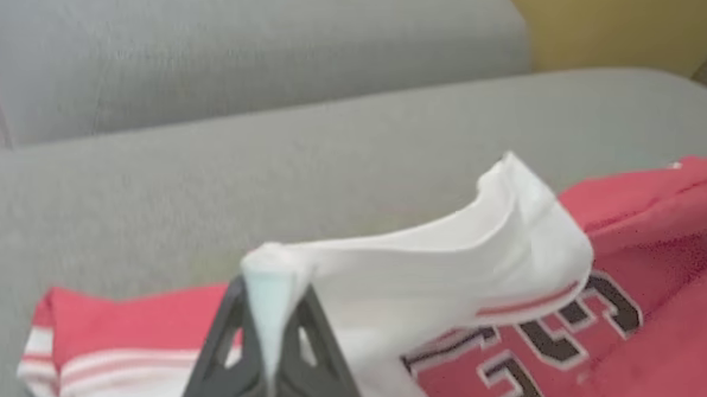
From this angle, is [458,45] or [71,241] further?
[458,45]

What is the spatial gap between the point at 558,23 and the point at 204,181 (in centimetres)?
60.3

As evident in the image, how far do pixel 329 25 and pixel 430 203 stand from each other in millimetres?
276

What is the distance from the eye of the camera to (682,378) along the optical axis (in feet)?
0.927

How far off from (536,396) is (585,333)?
0.175 ft

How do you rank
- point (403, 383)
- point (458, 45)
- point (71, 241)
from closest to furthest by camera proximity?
point (403, 383)
point (71, 241)
point (458, 45)

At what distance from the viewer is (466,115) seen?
447 millimetres

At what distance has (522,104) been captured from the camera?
49.3cm

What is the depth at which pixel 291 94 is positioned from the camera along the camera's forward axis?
1.743 ft

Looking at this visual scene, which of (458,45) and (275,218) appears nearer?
(275,218)

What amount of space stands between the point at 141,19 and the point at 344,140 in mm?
217

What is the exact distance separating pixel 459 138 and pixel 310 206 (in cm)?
14.6

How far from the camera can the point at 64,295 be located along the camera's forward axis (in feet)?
0.705

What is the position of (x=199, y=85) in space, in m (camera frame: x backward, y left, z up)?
(-0.476, 0.128, 0.094)

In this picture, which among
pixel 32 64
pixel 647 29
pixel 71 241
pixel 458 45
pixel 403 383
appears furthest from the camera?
pixel 647 29

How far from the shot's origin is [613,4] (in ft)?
2.409

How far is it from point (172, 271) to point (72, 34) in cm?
30.1

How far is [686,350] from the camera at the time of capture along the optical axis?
297 mm

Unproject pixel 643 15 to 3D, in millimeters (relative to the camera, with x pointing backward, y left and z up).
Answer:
(-743, -333, 211)

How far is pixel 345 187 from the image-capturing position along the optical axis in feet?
1.094

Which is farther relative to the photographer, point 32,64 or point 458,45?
point 458,45

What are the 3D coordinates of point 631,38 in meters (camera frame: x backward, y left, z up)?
(-0.760, -0.328, 0.190)

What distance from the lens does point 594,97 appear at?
554 millimetres
